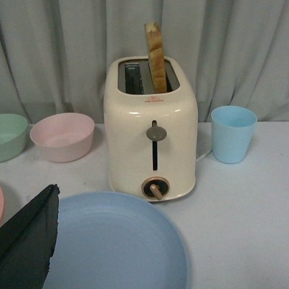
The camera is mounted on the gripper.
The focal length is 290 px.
- What does the arm have to do, in the gripper's frame, to bring its fingertips to the blue plate at pixel (109, 246)?
A. left by 2.0 inches, down by 10.1 inches and forward by 6.5 inches
B. right by 2.0 inches, up by 10.1 inches and forward by 6.5 inches
C. left by 2.0 inches, up by 10.1 inches and forward by 6.5 inches
D. right by 2.0 inches, down by 10.1 inches and forward by 6.5 inches
- A
